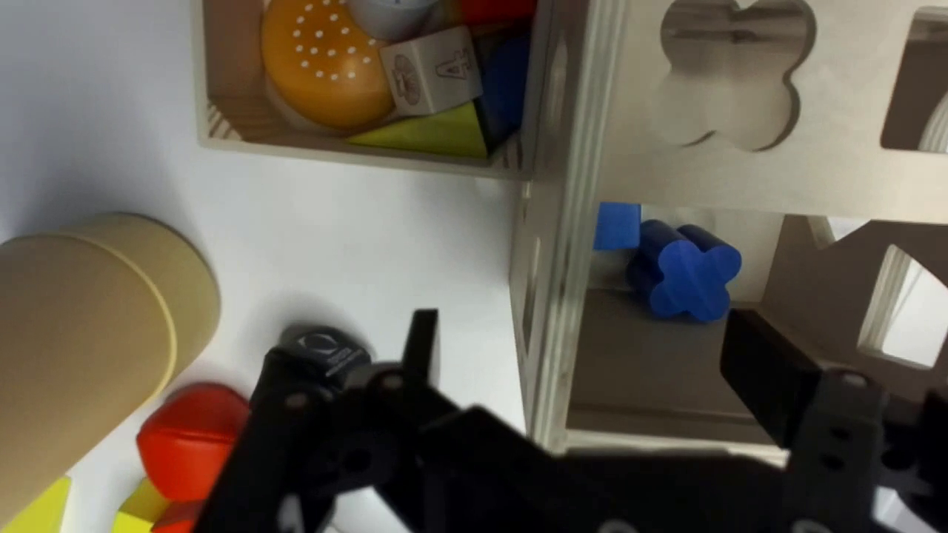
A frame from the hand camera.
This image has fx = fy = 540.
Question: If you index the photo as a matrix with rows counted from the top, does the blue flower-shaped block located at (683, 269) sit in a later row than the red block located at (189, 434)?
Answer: no

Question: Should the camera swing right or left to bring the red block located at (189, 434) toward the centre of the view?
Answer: left

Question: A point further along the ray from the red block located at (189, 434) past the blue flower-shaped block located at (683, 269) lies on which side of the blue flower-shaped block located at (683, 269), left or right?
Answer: right

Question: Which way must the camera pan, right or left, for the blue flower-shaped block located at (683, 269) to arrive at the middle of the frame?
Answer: right

